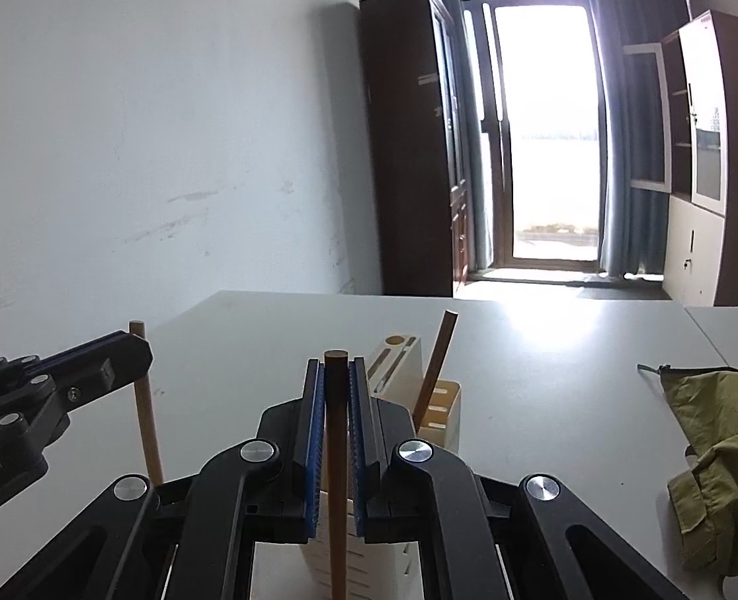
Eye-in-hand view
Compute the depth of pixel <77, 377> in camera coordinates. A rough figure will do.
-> 0.1 meters
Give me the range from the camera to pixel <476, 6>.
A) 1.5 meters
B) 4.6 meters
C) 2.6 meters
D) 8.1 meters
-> C)
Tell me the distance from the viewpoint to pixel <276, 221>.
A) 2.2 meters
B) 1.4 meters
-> B)
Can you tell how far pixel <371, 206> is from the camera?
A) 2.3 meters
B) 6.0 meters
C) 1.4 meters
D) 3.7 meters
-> A)
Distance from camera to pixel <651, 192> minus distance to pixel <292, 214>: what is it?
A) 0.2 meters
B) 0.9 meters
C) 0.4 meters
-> B)
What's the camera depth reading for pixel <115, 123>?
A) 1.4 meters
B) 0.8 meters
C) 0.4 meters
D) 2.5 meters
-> B)
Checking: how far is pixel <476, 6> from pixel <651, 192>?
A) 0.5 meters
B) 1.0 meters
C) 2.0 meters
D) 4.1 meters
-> C)
